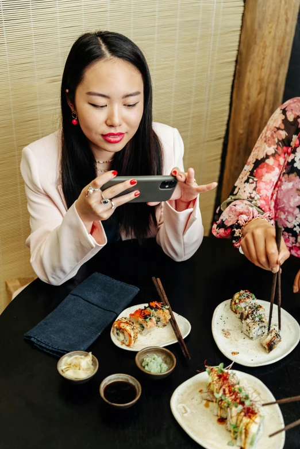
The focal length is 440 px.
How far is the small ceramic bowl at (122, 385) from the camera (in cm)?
119.5
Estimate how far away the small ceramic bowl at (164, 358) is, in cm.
128.0
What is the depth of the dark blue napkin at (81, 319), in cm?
151.6
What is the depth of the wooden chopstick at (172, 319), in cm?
144.4
